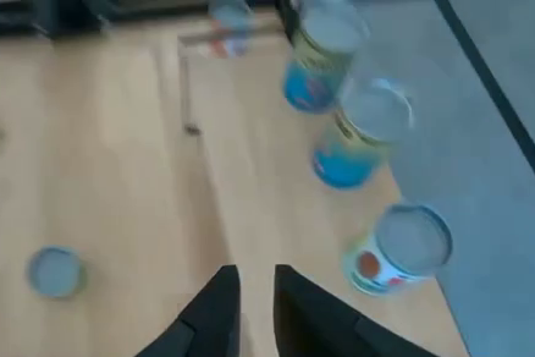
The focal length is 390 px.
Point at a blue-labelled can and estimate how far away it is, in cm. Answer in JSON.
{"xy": [331, 34], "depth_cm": 37.8}
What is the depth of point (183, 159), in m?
0.60
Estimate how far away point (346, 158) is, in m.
0.38
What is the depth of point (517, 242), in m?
1.47
